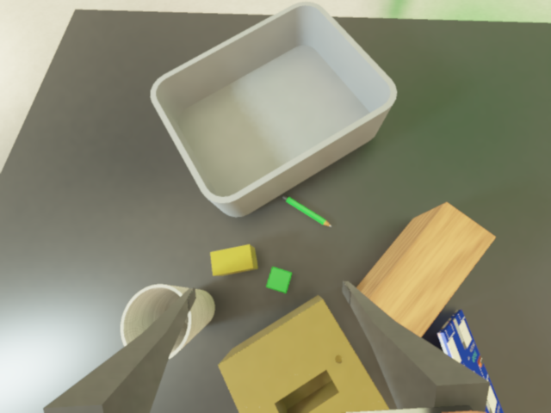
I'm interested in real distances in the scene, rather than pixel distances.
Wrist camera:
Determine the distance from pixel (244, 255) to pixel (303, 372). 15.2 centimeters.
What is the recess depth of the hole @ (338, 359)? 0.4 centimeters.
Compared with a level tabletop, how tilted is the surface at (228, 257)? 0°.
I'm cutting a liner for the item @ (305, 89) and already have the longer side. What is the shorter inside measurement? 22.5 centimeters.
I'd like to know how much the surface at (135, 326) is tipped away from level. 84°.
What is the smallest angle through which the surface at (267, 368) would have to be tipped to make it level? 0°.
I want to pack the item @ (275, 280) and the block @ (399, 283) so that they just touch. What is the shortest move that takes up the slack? 9.0 centimeters.
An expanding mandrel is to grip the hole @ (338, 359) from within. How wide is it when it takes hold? 0.9 centimeters.
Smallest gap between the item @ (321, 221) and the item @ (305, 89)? 0.5 centimeters.
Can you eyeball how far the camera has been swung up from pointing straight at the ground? 16°.
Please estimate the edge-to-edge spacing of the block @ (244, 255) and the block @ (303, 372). 7.7 centimeters.
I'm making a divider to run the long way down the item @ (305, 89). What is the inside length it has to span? 29.2 centimeters.
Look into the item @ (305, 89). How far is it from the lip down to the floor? 7.3 centimeters.
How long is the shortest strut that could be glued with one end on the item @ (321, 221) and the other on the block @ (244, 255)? 8.8 centimeters.
